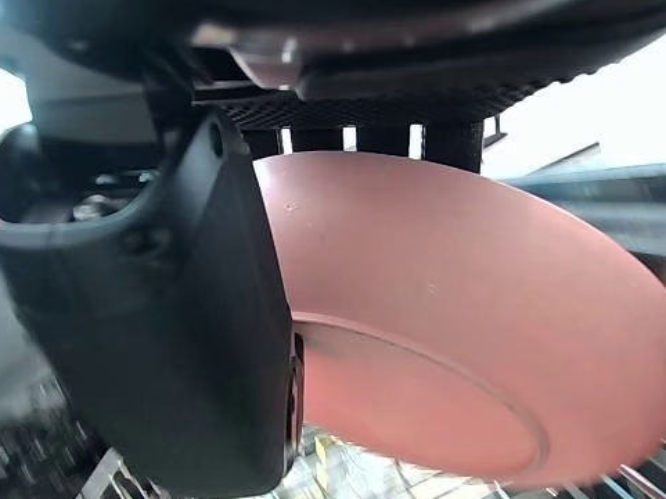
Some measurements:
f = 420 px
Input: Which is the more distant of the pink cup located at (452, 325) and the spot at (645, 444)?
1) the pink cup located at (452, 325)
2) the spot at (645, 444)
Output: 2) the spot at (645, 444)
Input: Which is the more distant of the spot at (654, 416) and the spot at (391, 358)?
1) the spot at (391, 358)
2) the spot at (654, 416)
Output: 1) the spot at (391, 358)
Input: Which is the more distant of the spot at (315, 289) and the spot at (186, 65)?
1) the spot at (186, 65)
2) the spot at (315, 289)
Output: 2) the spot at (315, 289)
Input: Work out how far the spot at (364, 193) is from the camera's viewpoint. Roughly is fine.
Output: 4 inches
